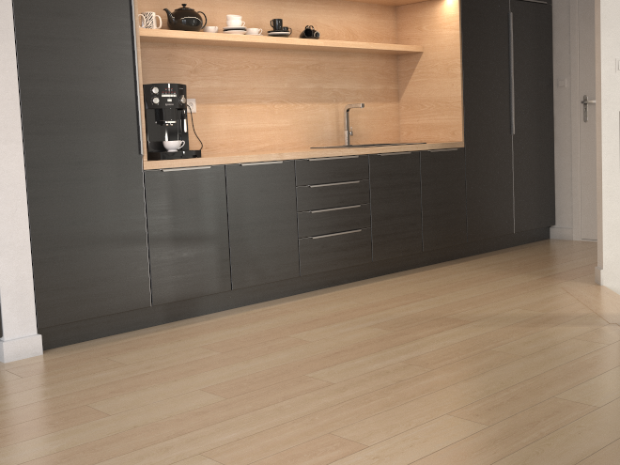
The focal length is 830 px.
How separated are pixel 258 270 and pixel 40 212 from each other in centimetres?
132

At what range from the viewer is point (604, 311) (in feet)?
13.7

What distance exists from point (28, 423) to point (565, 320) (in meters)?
2.47

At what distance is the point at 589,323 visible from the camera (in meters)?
3.94

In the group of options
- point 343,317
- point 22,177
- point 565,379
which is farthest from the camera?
point 343,317

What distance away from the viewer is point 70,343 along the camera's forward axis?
4.03 meters

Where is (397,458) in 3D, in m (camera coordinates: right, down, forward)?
(0.26, 0.66, 2.46)

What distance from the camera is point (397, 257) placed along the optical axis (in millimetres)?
5575

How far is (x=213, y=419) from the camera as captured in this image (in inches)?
113

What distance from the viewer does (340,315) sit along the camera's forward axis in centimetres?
438

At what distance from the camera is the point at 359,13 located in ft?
19.5

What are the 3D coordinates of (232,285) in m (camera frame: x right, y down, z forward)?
(-0.42, 0.29, 4.60)

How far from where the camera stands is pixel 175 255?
4334mm

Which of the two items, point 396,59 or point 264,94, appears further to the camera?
point 396,59

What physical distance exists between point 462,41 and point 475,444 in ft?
12.8

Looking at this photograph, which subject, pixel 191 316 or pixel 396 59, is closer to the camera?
pixel 191 316

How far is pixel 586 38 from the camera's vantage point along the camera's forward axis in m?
6.40

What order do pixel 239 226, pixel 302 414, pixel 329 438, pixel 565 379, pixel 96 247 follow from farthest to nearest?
pixel 239 226
pixel 96 247
pixel 565 379
pixel 302 414
pixel 329 438

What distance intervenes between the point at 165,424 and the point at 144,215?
156 centimetres

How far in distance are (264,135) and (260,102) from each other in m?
0.21

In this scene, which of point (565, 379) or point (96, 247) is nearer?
point (565, 379)

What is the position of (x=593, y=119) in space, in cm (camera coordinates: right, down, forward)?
(223, -89, 644)

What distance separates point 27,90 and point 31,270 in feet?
2.64
